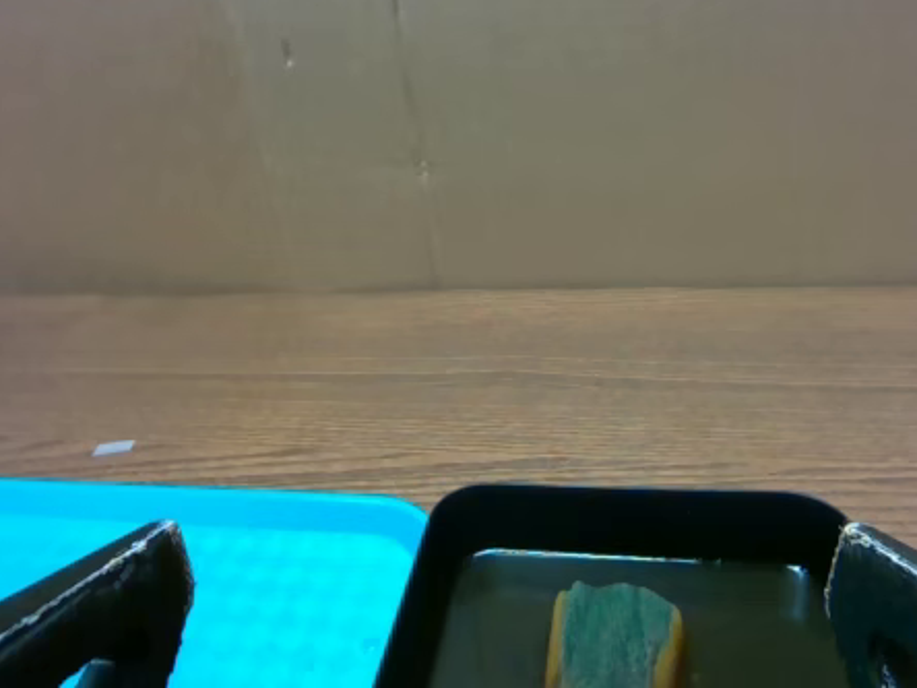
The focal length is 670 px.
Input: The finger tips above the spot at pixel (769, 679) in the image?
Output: yes
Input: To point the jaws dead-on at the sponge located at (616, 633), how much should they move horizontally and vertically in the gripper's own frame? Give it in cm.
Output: right 4.2 centimetres; down 15.0 centimetres
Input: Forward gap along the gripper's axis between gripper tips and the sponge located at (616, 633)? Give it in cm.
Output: 11.3 centimetres
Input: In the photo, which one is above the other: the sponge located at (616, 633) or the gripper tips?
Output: the gripper tips
